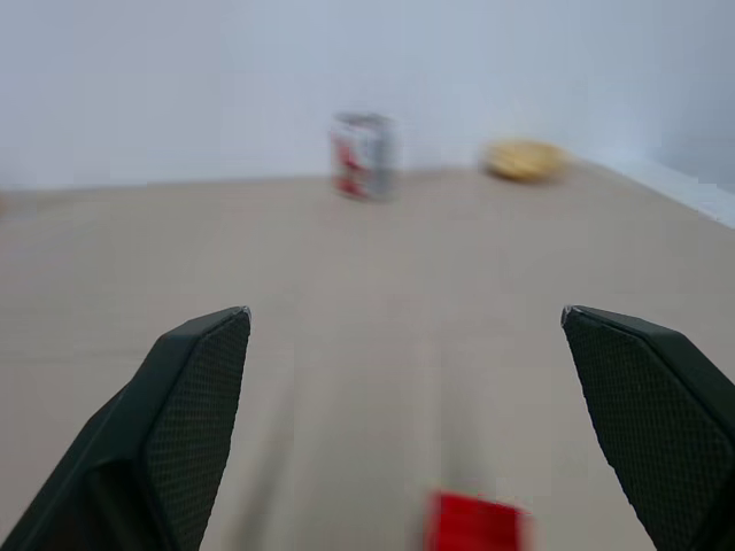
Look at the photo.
Input: When you look at this picture and think about how far things are from the camera, which would you say is nearer, point <724, 224> or point <309, 476>? Use a full sentence.
Output: In the comparison between point <724, 224> and point <309, 476>, the closer to the camera is point <309, 476>.
Input: Seen from the camera, which is farther off, point <721, 219> or point <487, 468>? Use a full sentence.
Output: Of point <721, 219> and point <487, 468>, the one farther from the camera is point <721, 219>.
Input: What depth would a depth sensor at the camera report for point <422, 346>? No need to be exact. Use a full sentence.
Output: The camera sees point <422, 346> at a depth of 268 millimetres.
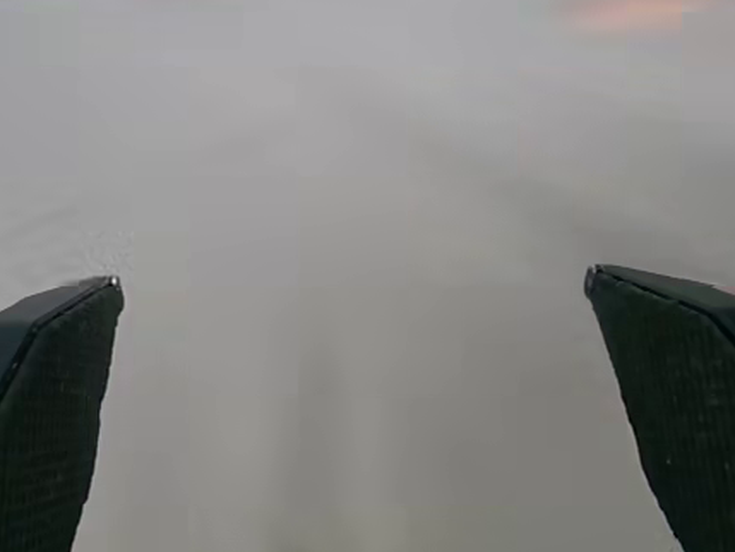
Input: When you look at this picture and think about how far things are from the camera, which would you say is nearer, point <0, 239> or point <698, 378>? Use a full sentence.
Output: In the comparison between point <0, 239> and point <698, 378>, the closer to the camera is point <698, 378>.
Input: Seen from the camera, which is farther off, point <701, 335> or point <41, 270>? Use a full sentence.
Output: Of point <701, 335> and point <41, 270>, the one farther from the camera is point <41, 270>.
Input: What depth would a depth sensor at the camera report for point <35, 364>? No need to be exact. Use a full sentence.
Output: The camera sees point <35, 364> at a depth of 68 millimetres.
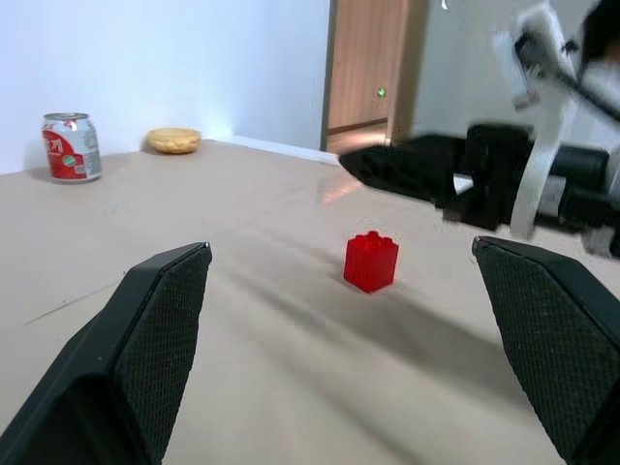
Input: When you look at this picture and think about how far things are from the camera, which would you say is nearer, point <436, 292> or point <514, 200>? Use a full sentence.
Output: In the comparison between point <436, 292> and point <514, 200>, the closer to the camera is point <514, 200>.
Input: Seen from the camera, which is farther off, point <561, 224> or point <404, 151>? Use a full sentence.
Output: Of point <561, 224> and point <404, 151>, the one farther from the camera is point <404, 151>.
Input: What depth would a depth sensor at the camera report for point <595, 208>? No need to be exact. Use a full sentence.
Output: The camera sees point <595, 208> at a depth of 175 millimetres.
